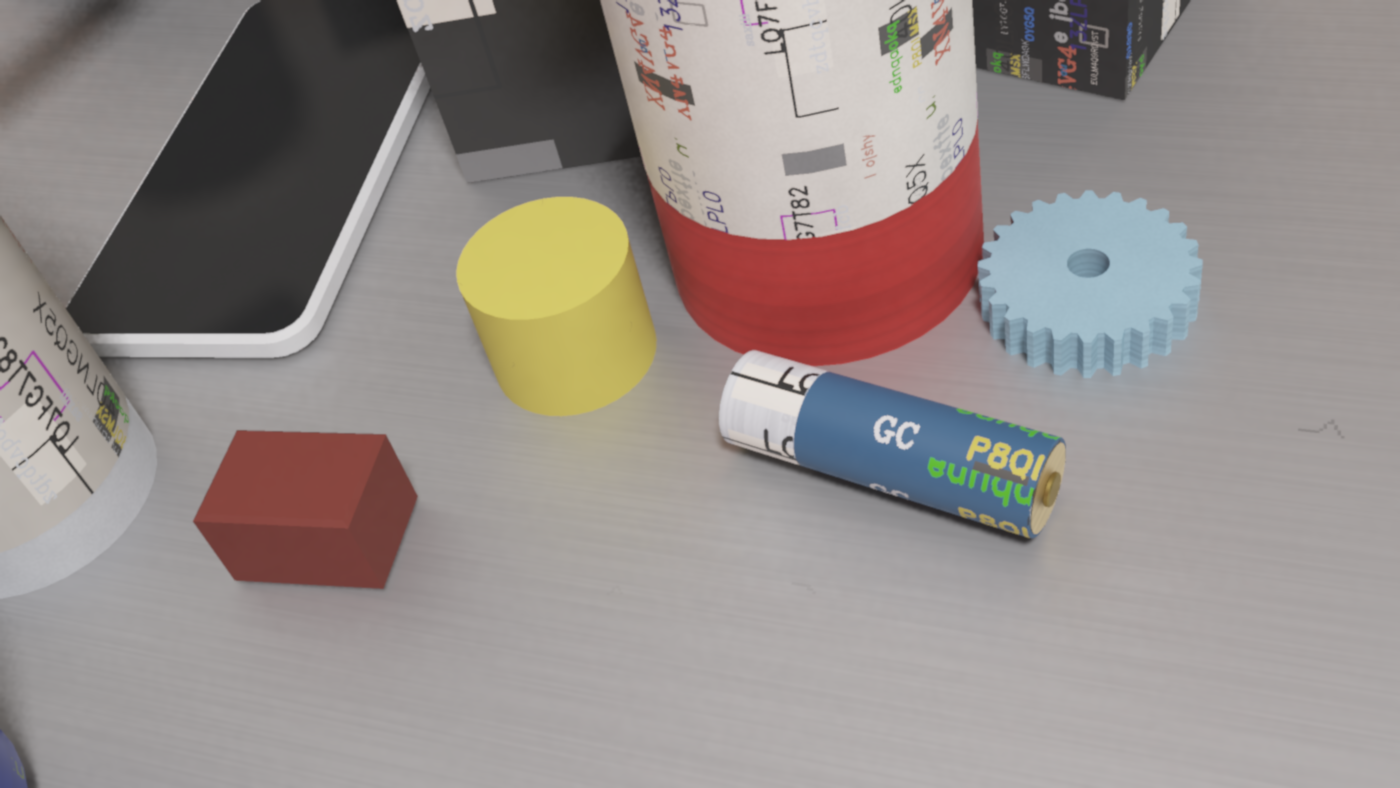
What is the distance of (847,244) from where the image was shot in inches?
12.61

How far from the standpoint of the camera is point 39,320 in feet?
1.053

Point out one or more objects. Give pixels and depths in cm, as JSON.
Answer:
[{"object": "battery", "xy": [894, 442], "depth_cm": 30.5}, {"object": "phone", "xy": [259, 188], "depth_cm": 41.8}]

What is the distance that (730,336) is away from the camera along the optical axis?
0.352 m

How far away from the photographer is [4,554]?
33.5 centimetres

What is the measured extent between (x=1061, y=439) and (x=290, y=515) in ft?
0.518

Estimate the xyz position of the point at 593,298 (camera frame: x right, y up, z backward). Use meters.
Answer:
(-0.023, 0.021, -0.329)

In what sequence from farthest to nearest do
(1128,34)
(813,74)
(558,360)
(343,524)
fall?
1. (1128,34)
2. (558,360)
3. (343,524)
4. (813,74)

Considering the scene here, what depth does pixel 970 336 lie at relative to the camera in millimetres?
346

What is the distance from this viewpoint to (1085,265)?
0.345 meters

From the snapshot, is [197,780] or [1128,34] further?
[1128,34]

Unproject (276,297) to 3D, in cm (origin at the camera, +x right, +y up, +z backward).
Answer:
(-10.8, 2.5, -38.5)

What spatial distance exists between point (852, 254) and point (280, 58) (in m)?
0.223

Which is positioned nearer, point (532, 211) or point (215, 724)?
point (215, 724)

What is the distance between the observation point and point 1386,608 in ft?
0.925

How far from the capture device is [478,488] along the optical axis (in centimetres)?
34.2

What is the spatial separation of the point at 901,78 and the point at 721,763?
0.447 ft

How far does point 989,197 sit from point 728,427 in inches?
3.95
